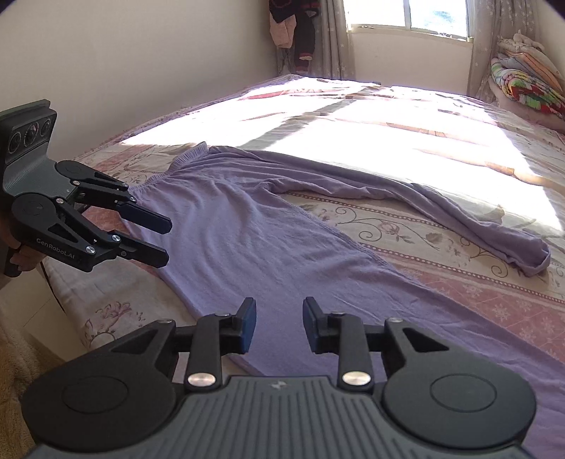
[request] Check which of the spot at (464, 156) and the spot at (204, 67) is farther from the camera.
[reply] The spot at (204, 67).
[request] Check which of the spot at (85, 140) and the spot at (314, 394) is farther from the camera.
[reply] The spot at (85, 140).
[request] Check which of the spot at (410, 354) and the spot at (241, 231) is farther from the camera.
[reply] The spot at (241, 231).
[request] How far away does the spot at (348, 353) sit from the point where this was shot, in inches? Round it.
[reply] Roughly 3 in.
